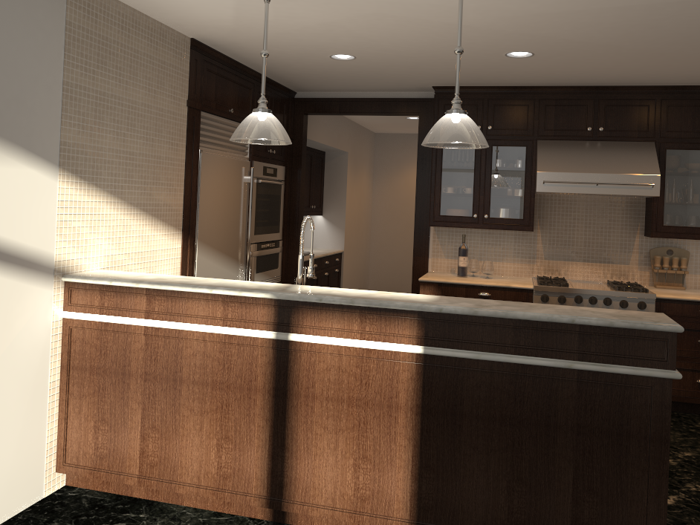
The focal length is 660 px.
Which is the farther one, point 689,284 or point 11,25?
point 689,284

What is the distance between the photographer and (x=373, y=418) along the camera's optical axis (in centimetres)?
299

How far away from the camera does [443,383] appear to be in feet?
9.52

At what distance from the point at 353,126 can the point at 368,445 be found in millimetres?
6070

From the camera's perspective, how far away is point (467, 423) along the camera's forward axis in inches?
114

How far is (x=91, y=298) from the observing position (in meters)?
3.31

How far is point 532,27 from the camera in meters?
3.72

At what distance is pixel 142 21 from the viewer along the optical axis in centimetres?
377

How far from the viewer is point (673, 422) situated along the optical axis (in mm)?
4990

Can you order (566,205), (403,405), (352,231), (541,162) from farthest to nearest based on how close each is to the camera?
(352,231), (566,205), (541,162), (403,405)

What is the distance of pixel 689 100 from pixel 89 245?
4.67 m

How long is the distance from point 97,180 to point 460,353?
6.94ft

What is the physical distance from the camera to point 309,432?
10.1ft

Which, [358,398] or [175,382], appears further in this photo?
[175,382]

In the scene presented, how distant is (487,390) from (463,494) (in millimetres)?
461

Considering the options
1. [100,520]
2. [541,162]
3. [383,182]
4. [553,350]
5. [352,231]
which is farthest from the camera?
[383,182]

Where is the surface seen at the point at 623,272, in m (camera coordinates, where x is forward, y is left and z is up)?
(5.77, -2.39, -0.08)

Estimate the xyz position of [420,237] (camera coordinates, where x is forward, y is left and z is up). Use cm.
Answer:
(619, -67, 23)

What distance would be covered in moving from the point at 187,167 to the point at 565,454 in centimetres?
295

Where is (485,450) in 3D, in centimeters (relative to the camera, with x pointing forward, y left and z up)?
(288, -58, -79)

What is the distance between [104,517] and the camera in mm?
3196

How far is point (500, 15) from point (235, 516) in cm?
293

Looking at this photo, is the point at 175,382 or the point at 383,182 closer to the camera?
the point at 175,382
